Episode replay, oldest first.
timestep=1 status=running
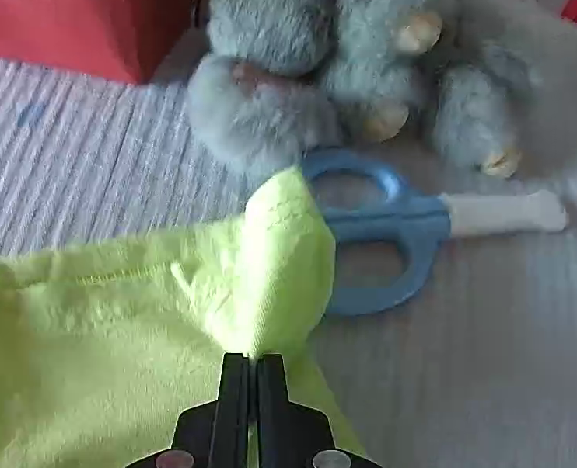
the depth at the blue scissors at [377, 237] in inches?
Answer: 6.7
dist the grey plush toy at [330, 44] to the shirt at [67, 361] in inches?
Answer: 5.8
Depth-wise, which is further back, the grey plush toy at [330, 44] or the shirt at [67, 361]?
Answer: grey plush toy
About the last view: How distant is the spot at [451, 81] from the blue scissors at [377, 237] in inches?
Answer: 2.8
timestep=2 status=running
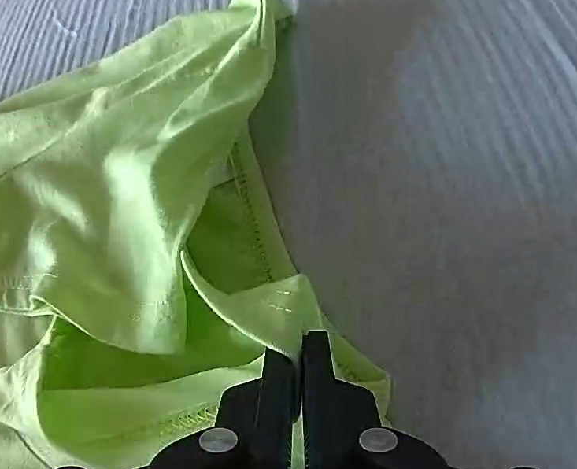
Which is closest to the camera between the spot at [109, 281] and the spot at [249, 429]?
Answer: spot at [249, 429]
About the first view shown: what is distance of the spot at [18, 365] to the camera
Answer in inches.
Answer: 5.2
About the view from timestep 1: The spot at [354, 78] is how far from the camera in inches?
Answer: 6.9
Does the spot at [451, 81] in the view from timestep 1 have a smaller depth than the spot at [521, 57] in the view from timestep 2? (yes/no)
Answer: yes
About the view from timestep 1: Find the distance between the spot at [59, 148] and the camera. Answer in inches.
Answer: 7.1
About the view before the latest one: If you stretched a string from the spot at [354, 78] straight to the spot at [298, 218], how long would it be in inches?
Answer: 3.0
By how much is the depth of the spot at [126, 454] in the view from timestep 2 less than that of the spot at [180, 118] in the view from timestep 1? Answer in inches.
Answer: 1.2
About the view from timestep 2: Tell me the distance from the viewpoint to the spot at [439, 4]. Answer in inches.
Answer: 9.4
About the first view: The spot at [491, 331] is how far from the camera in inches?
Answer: 6.4
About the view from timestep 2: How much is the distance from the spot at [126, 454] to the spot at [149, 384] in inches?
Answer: 1.2
